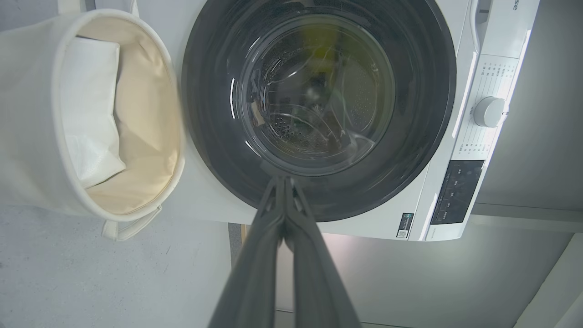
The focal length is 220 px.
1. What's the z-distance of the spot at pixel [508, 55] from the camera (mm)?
Roughly 326 mm
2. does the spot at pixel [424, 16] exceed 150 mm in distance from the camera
Yes
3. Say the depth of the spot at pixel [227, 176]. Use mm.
Roughly 440 mm
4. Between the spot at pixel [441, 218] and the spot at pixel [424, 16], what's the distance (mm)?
Roughly 355 mm
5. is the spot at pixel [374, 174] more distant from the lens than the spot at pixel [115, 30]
Yes
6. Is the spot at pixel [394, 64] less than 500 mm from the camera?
Yes
